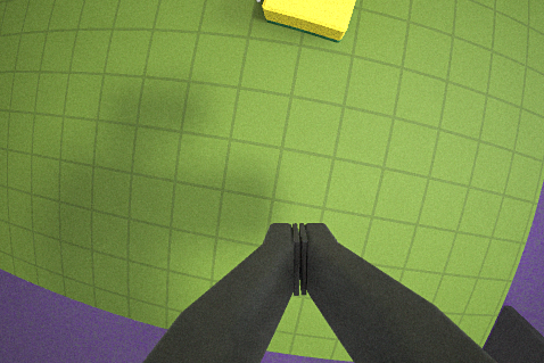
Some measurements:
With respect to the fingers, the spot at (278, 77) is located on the left.
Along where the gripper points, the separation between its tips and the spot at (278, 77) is 0.102 meters.
